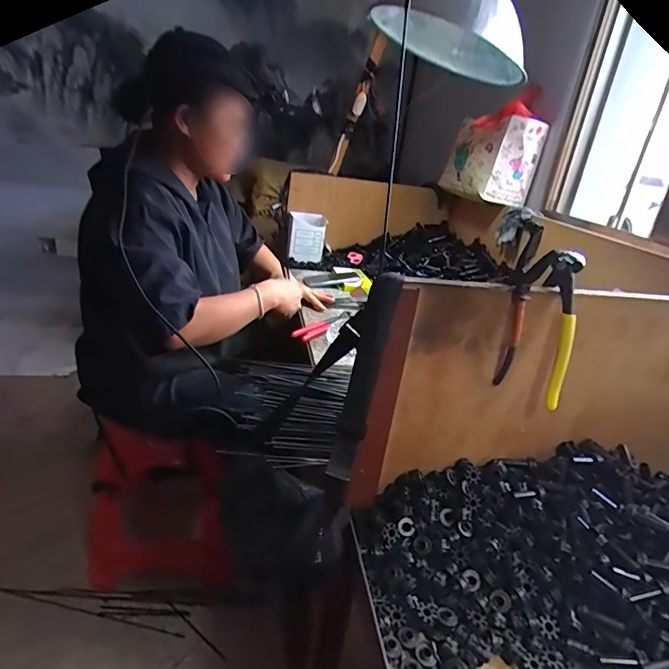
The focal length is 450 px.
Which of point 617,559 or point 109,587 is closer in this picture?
point 617,559

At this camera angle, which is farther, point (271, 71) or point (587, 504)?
point (271, 71)

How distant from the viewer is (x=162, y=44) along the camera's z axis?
2.596 feet

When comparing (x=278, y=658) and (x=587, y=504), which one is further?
(x=278, y=658)

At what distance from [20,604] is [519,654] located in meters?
1.332

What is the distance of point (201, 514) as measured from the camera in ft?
3.974

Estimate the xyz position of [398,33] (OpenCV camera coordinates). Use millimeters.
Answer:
(155, -727, 1079)

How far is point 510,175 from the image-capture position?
4.430 ft

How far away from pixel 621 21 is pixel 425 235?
805mm

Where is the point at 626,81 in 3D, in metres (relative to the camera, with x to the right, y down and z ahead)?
(0.806, -0.700, 1.234)

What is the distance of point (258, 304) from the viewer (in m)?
0.901

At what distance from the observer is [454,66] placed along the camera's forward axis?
3.763ft

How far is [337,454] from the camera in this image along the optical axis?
1.435ft

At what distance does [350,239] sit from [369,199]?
16.4 centimetres

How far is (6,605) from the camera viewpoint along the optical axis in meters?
1.171

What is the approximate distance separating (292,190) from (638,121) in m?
1.067

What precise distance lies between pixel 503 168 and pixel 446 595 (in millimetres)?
1235

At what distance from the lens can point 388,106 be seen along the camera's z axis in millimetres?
2358

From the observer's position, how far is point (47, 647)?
108.1 centimetres

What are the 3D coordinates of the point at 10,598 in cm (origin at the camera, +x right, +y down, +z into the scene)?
(-86.8, 70.7, 119.4)

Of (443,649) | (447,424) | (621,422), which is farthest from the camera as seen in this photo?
(621,422)

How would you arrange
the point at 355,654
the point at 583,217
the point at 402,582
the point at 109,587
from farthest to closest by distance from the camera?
the point at 583,217
the point at 109,587
the point at 355,654
the point at 402,582

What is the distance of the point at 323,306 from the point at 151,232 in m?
0.466
